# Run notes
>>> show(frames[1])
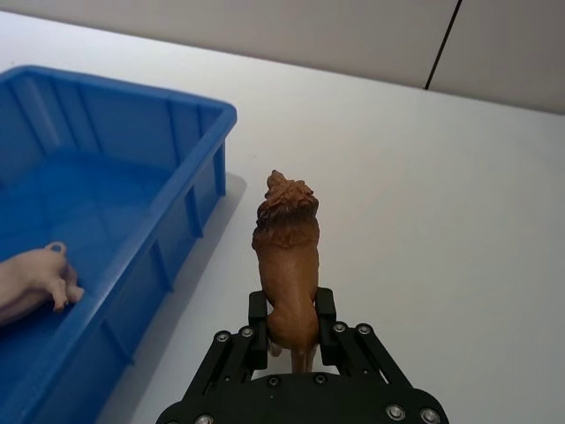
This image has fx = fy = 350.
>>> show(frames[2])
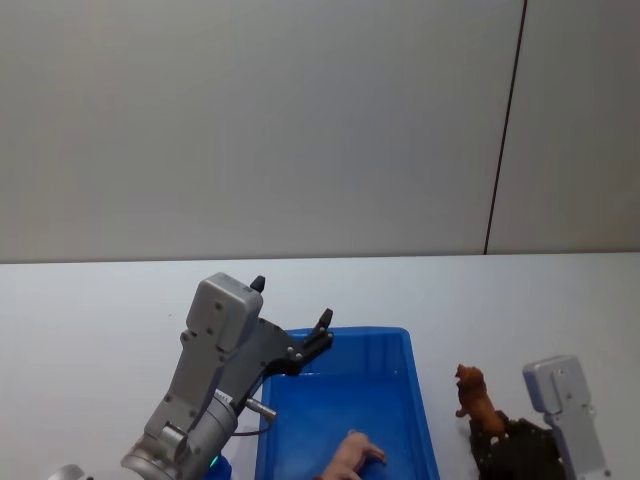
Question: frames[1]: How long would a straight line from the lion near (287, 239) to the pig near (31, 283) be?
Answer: 14.6 cm

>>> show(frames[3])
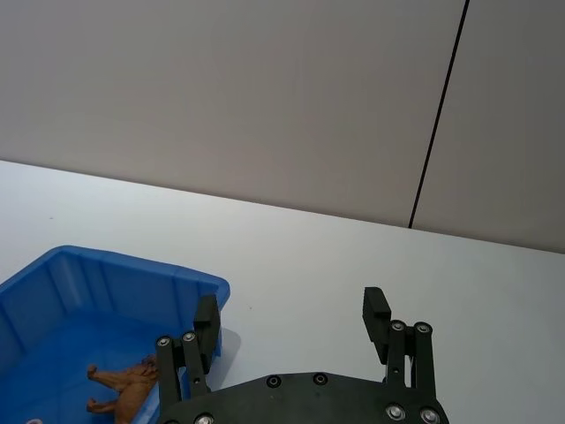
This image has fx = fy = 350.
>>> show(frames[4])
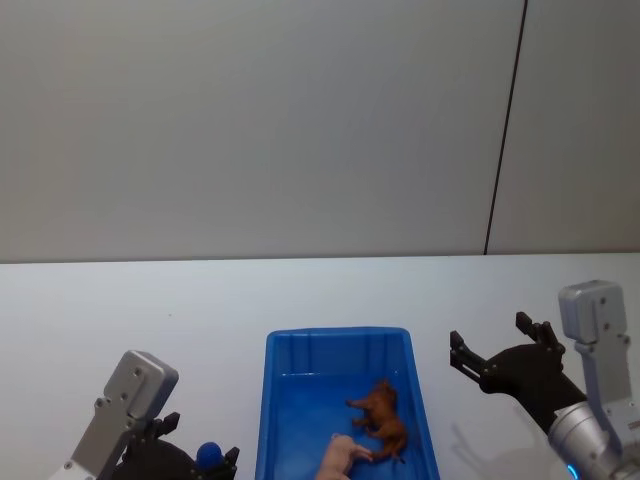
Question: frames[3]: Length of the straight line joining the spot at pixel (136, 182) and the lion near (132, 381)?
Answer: 40.7 cm

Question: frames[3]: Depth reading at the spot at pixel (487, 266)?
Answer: 42.9 cm

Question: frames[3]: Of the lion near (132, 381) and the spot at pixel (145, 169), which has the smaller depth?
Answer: the lion near (132, 381)

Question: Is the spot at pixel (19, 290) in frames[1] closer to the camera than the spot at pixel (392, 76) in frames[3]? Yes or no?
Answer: yes

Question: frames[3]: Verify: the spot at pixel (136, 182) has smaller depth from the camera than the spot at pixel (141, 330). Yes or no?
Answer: no

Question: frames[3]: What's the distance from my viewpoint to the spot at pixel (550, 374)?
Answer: 30.7 cm

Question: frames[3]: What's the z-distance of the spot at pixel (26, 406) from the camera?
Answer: 26.0 cm

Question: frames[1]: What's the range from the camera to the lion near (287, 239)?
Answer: 16.7 cm

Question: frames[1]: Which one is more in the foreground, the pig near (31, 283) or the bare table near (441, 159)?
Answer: the pig

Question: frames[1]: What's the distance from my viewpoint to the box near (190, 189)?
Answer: 21.0 cm

